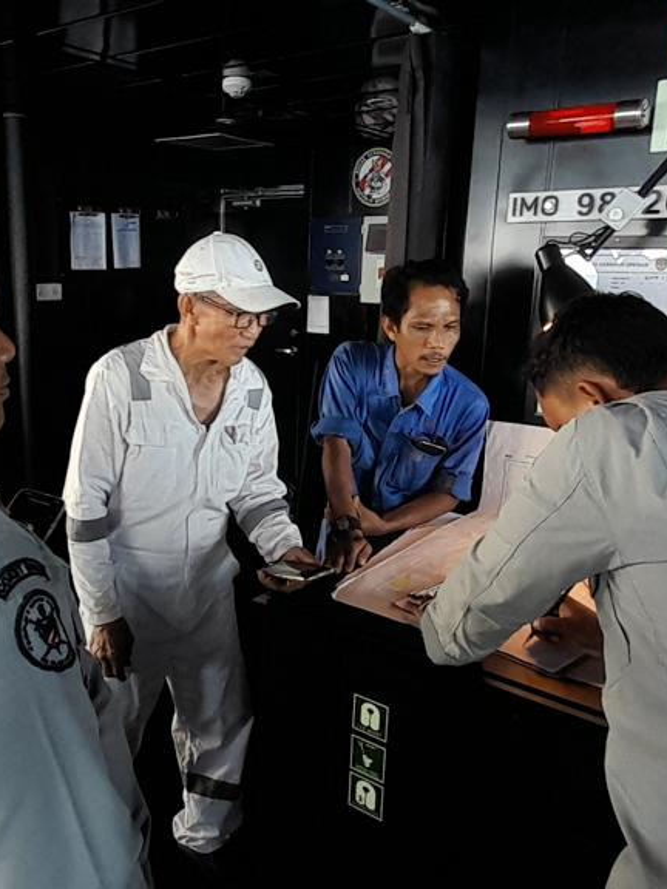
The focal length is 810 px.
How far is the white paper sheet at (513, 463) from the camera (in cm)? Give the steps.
Opposite edges: (509, 422), (494, 514)
Real size ≈ 29.6 cm
Size in pixels = √((509 - 494)² + (514 - 422)²) = 93 px
Distance = focal length · real size / size in pixels = 810 · 29.6 / 93 = 257.8 cm
